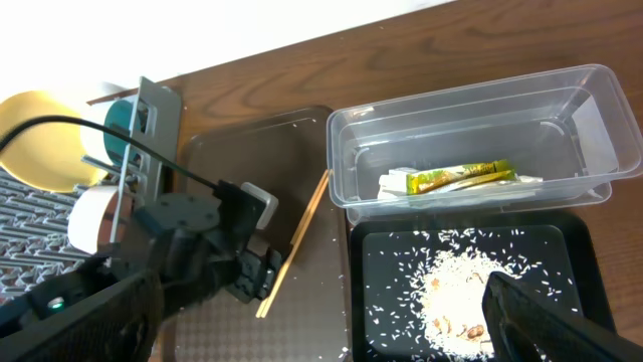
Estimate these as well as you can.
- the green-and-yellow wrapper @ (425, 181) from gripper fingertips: 36.3 centimeters.
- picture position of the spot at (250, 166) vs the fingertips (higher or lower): Higher.
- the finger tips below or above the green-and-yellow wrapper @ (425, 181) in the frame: Below.
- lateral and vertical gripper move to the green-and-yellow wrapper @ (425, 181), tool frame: 13.8 centimeters to the right; 10.9 centimeters down.
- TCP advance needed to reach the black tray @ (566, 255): 24.0 centimeters.
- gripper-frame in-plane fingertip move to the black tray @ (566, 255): 29.1 centimeters to the right; 16.9 centimeters down.
